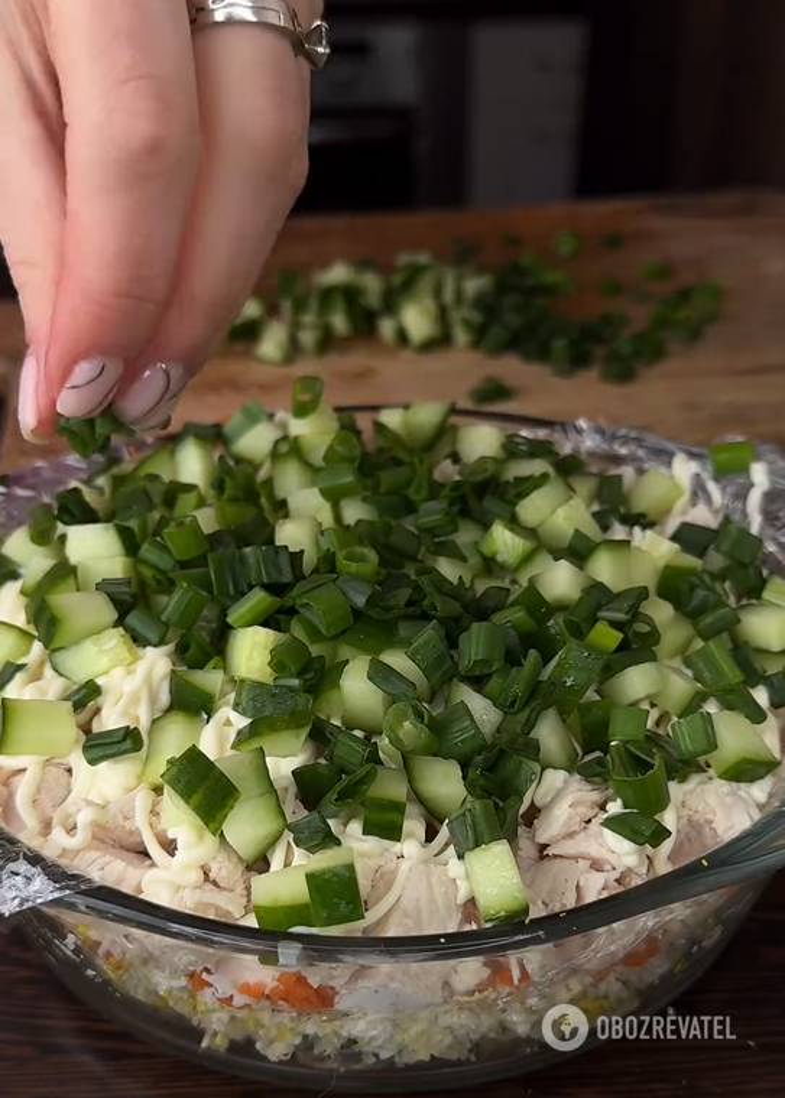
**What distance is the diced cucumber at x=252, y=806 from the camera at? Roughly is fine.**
26cm.

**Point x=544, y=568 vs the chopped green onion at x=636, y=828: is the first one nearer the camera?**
No.

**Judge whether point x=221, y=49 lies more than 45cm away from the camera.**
No.

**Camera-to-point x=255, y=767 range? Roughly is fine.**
26cm.

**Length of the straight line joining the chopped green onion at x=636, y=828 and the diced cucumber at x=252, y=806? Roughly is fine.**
6cm.

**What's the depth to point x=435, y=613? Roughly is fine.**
29cm.

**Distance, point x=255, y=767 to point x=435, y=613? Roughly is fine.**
4cm.

